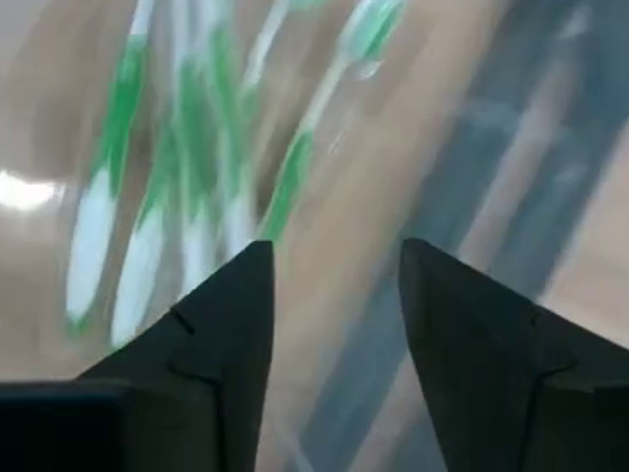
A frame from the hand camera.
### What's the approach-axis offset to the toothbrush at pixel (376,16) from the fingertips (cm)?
14.8 centimeters

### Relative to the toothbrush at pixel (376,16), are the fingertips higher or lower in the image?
Lower

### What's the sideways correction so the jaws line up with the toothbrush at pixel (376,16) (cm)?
Right 2.3 centimeters

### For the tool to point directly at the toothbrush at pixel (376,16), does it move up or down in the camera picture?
Up

